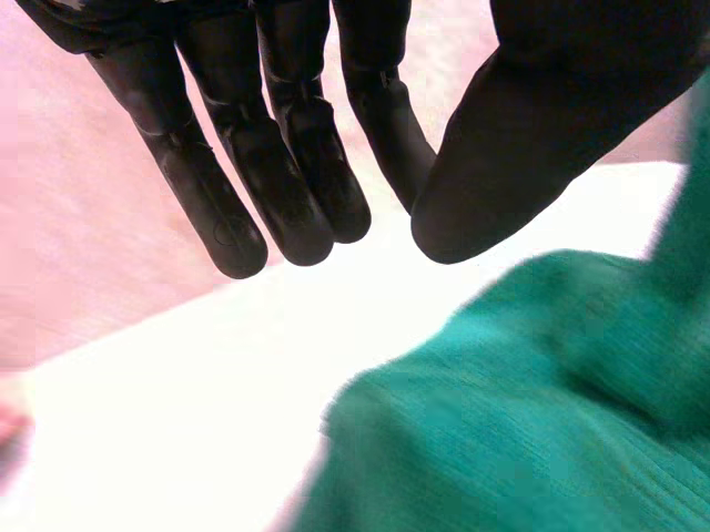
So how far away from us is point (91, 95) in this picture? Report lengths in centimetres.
52.4 centimetres
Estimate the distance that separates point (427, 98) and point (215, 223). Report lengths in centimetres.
77.0 centimetres
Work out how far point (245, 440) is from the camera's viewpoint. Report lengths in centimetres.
27.1 centimetres
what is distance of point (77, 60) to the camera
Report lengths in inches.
20.2 inches
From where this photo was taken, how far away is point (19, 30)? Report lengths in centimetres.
48.1 centimetres
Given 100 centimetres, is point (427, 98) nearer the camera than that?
Yep
